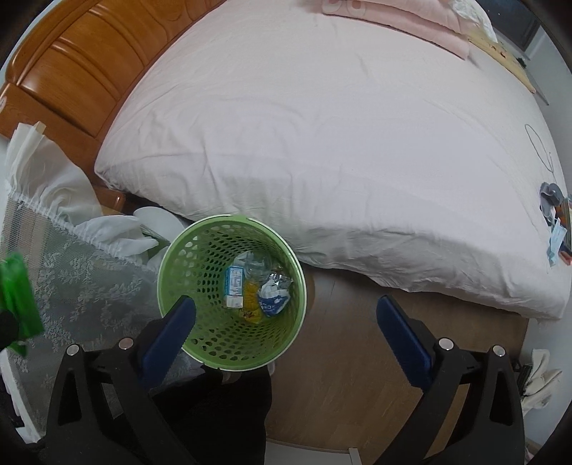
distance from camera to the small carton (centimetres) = 54.1
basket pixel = (x=200, y=258)
